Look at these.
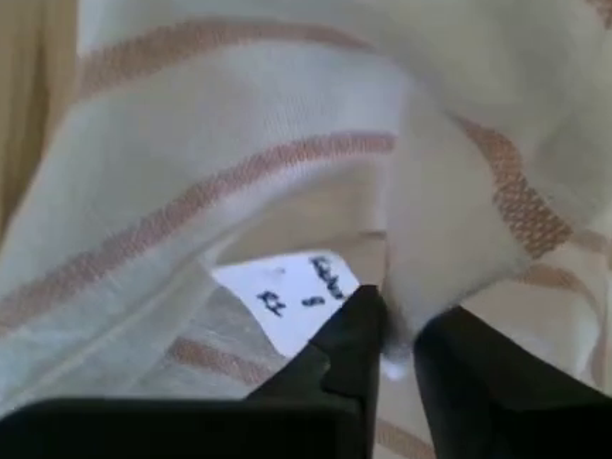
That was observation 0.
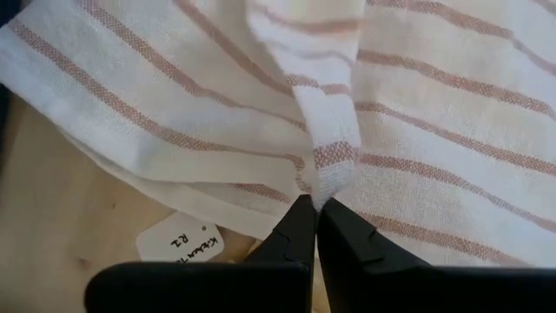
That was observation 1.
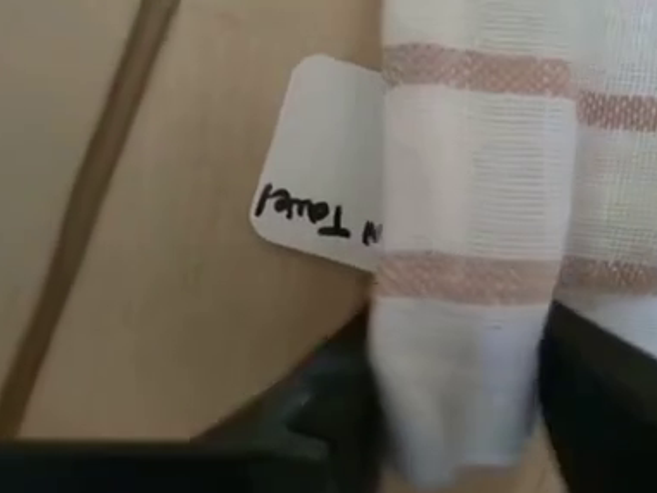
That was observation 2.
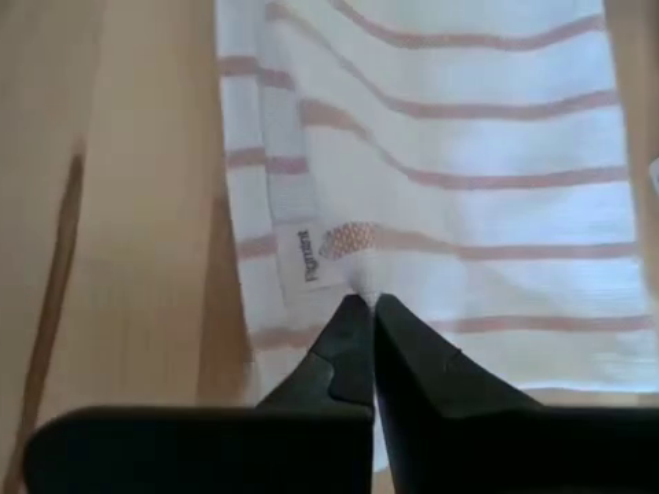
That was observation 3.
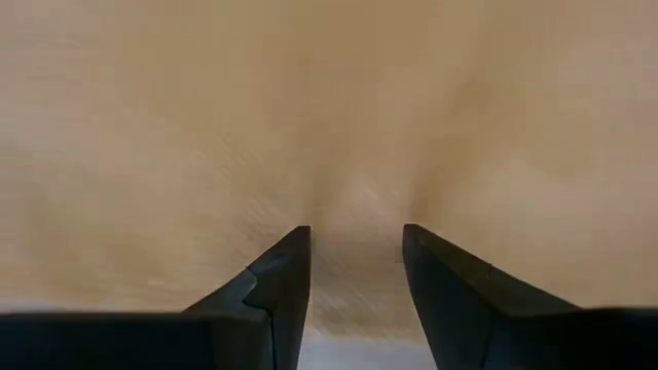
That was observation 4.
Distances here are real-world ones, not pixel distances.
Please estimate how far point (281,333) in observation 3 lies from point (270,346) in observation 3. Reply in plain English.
As the crow flies, point (281,333) in observation 3 to point (270,346) in observation 3 is 0.6 cm.
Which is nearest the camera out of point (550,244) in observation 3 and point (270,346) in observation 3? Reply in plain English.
Measured from the camera, the closer of point (550,244) in observation 3 and point (270,346) in observation 3 is point (270,346) in observation 3.
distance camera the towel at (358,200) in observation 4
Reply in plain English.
The distance between the lens and the towel at (358,200) in observation 4 is 11.7 cm.
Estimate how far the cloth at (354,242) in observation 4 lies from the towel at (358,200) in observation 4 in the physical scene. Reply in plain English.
The real-world distance between the towel at (358,200) in observation 4 and the cloth at (354,242) in observation 4 is approximately 1.4 cm.
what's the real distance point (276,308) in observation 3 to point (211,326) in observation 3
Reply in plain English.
The estimated distance from point (211,326) in observation 3 to point (276,308) in observation 3 is 2.7 cm.
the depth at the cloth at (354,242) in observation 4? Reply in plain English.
In camera coordinates, the cloth at (354,242) in observation 4 has a depth of 11.6 cm.
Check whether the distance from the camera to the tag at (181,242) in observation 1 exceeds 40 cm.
No.
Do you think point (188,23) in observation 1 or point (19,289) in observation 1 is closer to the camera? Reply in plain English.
Between point (19,289) in observation 1 and point (188,23) in observation 1, the nearer to the camera turns out to be point (188,23) in observation 1.
